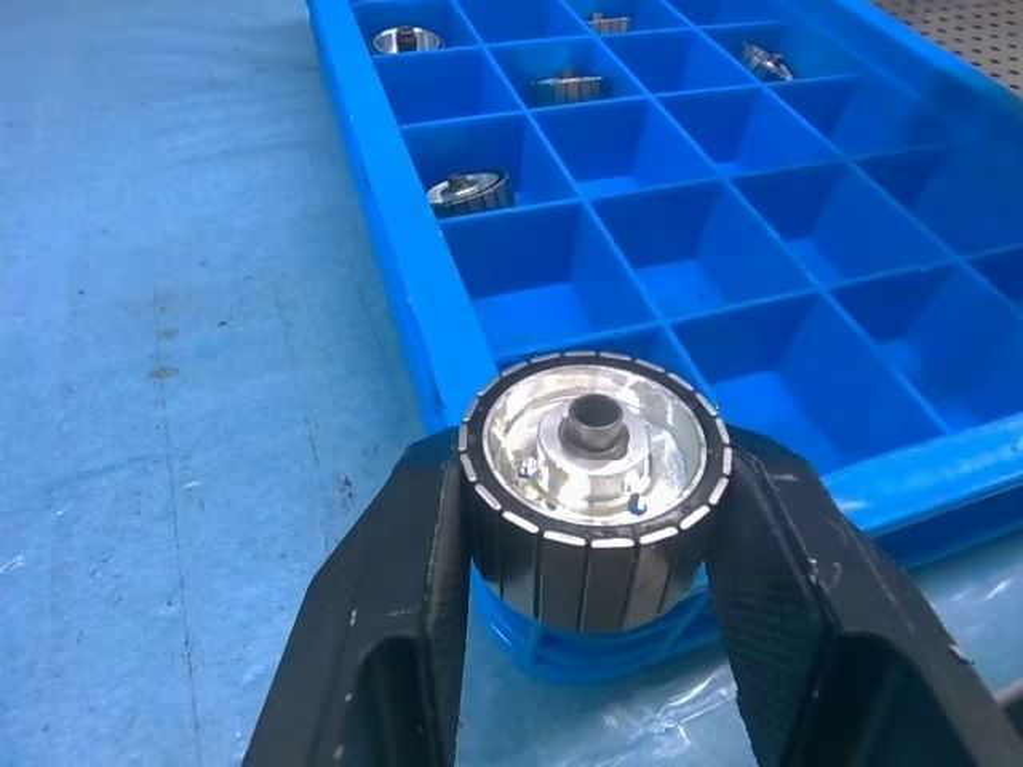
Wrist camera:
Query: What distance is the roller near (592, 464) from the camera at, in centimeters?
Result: 8.0 centimeters.
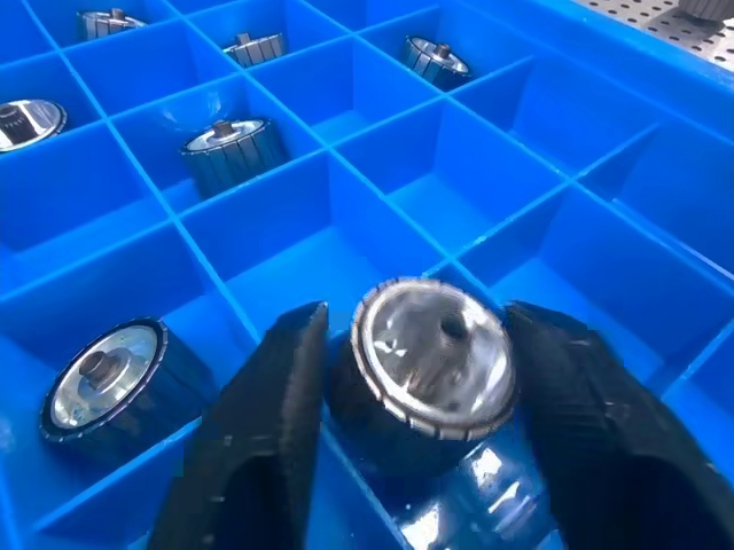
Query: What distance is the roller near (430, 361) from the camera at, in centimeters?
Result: 9.1 centimeters.
